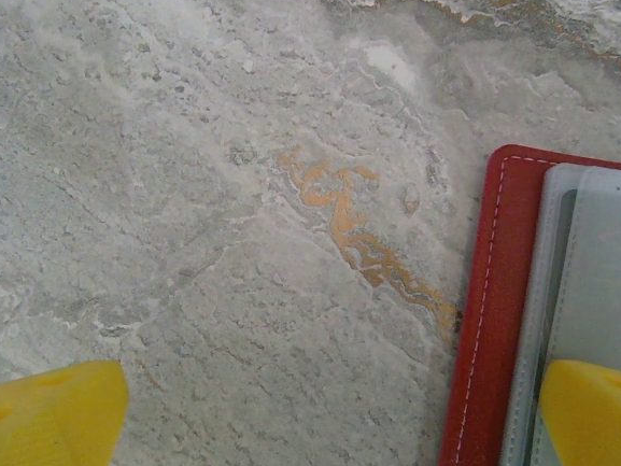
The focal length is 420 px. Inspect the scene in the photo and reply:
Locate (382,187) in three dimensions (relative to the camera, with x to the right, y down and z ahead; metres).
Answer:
(0.019, -0.012, 0.111)

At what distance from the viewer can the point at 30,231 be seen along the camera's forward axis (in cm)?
12.5

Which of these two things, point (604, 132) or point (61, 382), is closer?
point (61, 382)

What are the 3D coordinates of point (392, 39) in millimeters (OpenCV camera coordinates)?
(23, -54, 115)

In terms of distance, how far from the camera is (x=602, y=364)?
0.093m

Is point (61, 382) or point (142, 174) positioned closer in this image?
point (61, 382)

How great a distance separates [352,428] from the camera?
0.106m

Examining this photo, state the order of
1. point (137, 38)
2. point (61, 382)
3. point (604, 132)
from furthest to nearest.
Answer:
point (137, 38) > point (604, 132) > point (61, 382)

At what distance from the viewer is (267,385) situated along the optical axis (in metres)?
0.110

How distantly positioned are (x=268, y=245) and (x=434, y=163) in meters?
0.049

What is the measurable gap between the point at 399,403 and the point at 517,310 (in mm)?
37

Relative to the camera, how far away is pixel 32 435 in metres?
0.069

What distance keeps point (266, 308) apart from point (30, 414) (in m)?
0.055

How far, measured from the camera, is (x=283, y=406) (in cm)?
10.9

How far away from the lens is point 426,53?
0.372 ft

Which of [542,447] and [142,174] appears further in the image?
[142,174]

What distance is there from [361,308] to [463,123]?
2.20 inches

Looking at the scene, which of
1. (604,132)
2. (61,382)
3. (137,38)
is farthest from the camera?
(137,38)

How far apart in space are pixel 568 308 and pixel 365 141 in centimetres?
6.4

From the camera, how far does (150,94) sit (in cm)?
12.4

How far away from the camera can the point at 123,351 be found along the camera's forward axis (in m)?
0.117

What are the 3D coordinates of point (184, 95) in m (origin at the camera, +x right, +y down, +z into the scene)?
(-0.036, -0.040, 0.122)

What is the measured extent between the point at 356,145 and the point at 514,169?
0.134ft
